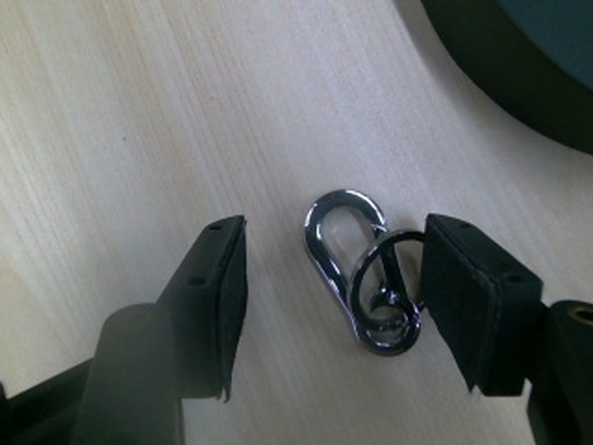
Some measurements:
<question>Distance from the point at x=527, y=314 to the point at x=514, y=232 (inches)? No need to be exact.</question>
<answer>2 in</answer>
<question>How far is the point at x=151, y=47 to the metal clip at x=360, y=273 (inches)? No need to be exact.</question>
<answer>4 in</answer>
<question>What distance is the metal clip at x=360, y=273 from the camera at (inches)? No need to be exact.</question>
<answer>4 in</answer>
<question>Compute the depth of the point at x=323, y=127 in camera coordinates. [inches] No need to be exact.</question>
<answer>5 in</answer>
<question>In three-dimensional space, how far apart are the point at x=488, y=330 and the point at x=421, y=379 (inches)? No need to be exact.</question>
<answer>2 in</answer>
